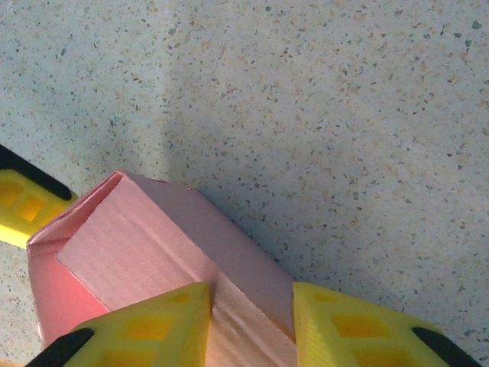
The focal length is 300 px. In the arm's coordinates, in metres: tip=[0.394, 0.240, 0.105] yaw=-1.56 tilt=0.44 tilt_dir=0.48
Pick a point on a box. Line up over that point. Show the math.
Box: at (137, 245)
Spot straight below the gripper: (252, 292)
Offset right in the image ~ -0.042 m
Offset up in the image ~ 0.013 m
Image right, in the arm's axes = (cos(yaw), sin(yaw)) = (cos(-1.56), sin(-1.56)) = (0.011, -1.000)
Image up, in the arm's axes = (-sin(yaw), cos(yaw)) = (1.000, 0.011)
Move = offset right * image right + offset up * image up = -0.042 * (0.011, -1.000) + 0.013 * (1.000, 0.011) = (0.013, 0.042) m
New position = tip + move = (0.394, 0.240) + (0.013, 0.042) = (0.407, 0.282) m
Length of the move = sqrt(0.013**2 + 0.042**2) = 0.044 m
Lined up to begin with (within 0.02 m)? 0.044 >= 0.02, so no
